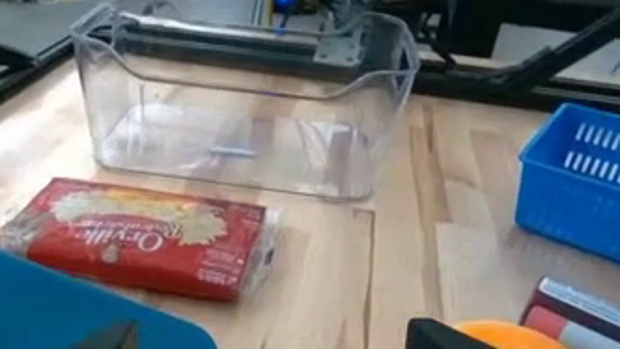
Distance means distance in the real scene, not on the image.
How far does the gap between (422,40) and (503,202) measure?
26.7cm

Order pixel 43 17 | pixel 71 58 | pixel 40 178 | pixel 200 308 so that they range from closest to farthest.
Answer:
1. pixel 200 308
2. pixel 40 178
3. pixel 71 58
4. pixel 43 17

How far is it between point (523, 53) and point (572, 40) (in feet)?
1.26

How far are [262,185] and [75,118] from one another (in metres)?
0.20

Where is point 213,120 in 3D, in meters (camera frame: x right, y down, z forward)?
(-0.070, -0.038, 0.434)

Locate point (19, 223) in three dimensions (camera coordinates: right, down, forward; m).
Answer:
(-0.181, 0.029, 0.355)

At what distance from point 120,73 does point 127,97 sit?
0.02m

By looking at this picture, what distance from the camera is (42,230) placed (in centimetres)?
35.0

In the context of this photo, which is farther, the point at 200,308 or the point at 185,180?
the point at 185,180

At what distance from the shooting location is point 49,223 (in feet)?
1.17

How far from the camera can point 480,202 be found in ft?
1.65

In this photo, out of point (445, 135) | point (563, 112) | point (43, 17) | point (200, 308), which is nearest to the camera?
point (200, 308)

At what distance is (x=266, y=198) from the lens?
45.8 centimetres

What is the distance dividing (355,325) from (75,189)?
0.695 ft

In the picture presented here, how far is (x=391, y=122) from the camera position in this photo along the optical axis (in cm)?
43.2

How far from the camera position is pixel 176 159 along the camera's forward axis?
17.79 inches

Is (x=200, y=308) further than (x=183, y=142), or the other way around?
(x=183, y=142)

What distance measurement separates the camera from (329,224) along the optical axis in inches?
17.35

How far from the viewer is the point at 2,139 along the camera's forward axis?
19.33 inches

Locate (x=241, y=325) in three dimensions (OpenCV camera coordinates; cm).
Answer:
(-3.9, 8.5, 33.3)

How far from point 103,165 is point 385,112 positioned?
0.21 metres

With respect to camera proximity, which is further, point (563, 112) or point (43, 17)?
point (43, 17)

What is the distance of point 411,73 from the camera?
421mm
